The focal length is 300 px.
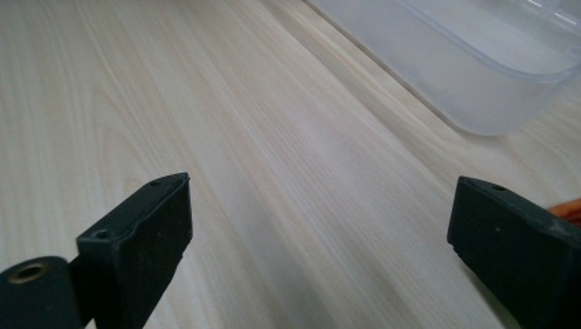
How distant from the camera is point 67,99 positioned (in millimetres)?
203

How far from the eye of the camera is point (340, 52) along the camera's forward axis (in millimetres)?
206

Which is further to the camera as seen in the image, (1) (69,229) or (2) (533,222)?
(1) (69,229)

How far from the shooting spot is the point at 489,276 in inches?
3.14

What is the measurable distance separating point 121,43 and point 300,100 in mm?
156

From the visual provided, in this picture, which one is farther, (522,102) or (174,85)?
(174,85)

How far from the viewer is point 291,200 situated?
0.15m

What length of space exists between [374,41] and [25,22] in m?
0.29

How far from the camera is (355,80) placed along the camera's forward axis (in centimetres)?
19.1

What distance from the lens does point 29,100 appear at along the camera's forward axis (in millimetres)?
205

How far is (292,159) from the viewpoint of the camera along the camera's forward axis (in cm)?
16.4

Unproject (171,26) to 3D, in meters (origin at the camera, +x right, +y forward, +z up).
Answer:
(-0.094, 0.237, 0.111)

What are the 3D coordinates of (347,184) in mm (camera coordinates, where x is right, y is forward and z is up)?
(30, 154, -10)

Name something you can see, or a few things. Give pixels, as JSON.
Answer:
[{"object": "clear tub", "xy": [480, 55]}]

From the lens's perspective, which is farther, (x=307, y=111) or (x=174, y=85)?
(x=174, y=85)

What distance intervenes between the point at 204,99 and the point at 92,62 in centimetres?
10.3

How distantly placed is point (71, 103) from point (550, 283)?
25.5 centimetres

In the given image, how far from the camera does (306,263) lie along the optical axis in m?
0.14
